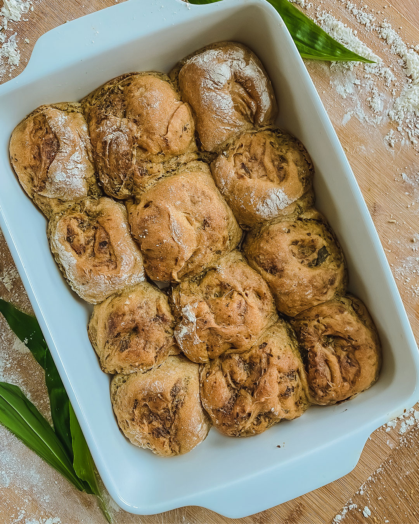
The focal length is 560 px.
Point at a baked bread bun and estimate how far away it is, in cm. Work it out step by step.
Position in the image: (137, 130)
Endpoints: (120, 198), (153, 71)
Size in the image = sqrt((153 - 120)**2 + (198 - 71)**2) = 131 px
Physical size ~ 8.2 cm
Distance from the camera = focal length * physical size / size in the image = 560 * 8.2 / 131 = 35.1 cm
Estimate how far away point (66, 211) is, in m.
0.37
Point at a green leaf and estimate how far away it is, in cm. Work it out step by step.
Position in the image: (58, 403)
Endpoints: (46, 350), (71, 459)
Size in the image = sqrt((71 - 46)**2 + (459 - 350)**2) = 112 px
Physical size ~ 8.0 cm
Distance from the camera = focal length * physical size / size in the image = 560 * 8.0 / 112 = 40.0 cm
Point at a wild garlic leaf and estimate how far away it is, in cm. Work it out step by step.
Position in the image: (85, 462)
Endpoints: (70, 405), (108, 521)
Size in the image = sqrt((108 - 70)**2 + (521 - 405)**2) = 122 px
Physical size ~ 8.6 cm
Distance from the camera = focal length * physical size / size in the image = 560 * 8.6 / 122 = 39.5 cm
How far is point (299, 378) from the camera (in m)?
0.36
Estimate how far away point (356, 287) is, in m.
0.36
